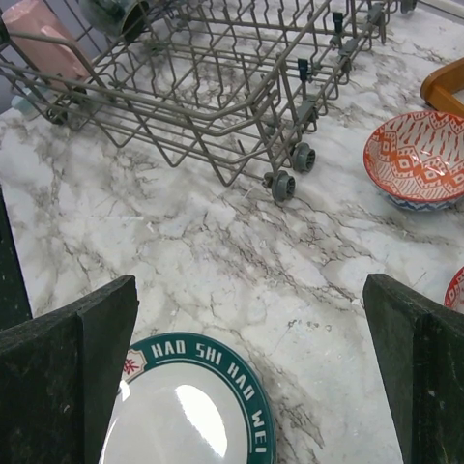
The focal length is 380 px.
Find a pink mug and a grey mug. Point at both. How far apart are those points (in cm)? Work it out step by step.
Pink mug: at (29, 16), depth: about 51.7 cm
Grey mug: at (117, 18), depth: about 59.2 cm
Difference across the image: about 9.9 cm
Depth difference = 59.2 - 51.7 = 7.5 cm
Total distance = sqrt(difference across the image^2 + depth difference^2) = sqrt(9.9^2 + 7.5^2) = 12.4 cm
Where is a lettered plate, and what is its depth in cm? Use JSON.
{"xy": [192, 405], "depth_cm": 34.3}
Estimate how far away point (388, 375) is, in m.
0.124
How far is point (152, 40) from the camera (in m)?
0.665
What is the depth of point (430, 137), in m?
0.411
